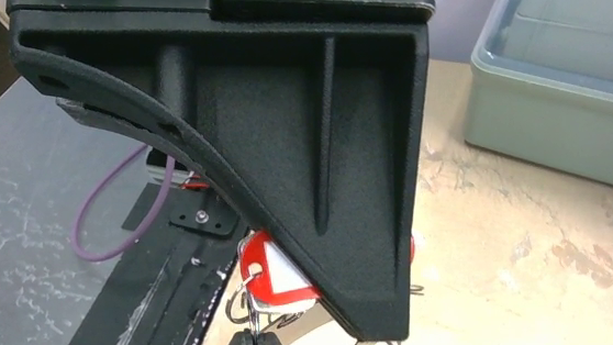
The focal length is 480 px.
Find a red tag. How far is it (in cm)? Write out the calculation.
Position in the image: (281, 287)
Endpoints: (244, 248), (293, 303)
Span in the image = √((293 − 244)² + (303 − 248)²) = 74 px
True span ≈ 2.0 cm
Distance = focal length × true span / span in the image = 480 × 2.0 / 74 = 13.0 cm
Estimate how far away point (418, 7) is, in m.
0.109
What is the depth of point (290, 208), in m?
0.125
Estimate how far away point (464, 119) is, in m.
0.518
